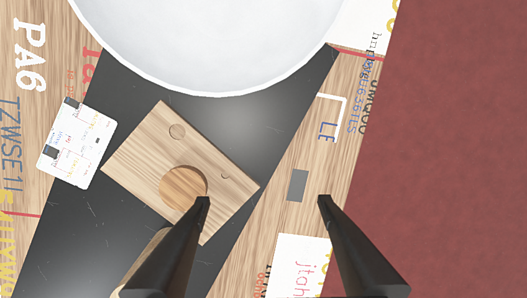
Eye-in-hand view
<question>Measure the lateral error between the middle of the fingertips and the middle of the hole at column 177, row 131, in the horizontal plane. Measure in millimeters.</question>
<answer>96 mm</answer>
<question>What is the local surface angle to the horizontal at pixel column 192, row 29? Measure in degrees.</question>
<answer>15 degrees</answer>
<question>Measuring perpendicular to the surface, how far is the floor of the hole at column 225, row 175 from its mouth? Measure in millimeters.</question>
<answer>4 mm</answer>
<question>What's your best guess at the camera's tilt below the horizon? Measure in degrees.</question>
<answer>78 degrees</answer>
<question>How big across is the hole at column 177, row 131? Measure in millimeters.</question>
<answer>17 mm</answer>
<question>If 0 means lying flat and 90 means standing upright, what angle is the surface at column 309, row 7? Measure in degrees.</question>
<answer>57 degrees</answer>
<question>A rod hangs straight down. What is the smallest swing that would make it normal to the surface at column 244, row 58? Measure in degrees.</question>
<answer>38 degrees</answer>
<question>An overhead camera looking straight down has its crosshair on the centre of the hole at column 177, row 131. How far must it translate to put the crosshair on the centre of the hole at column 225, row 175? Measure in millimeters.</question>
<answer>67 mm</answer>
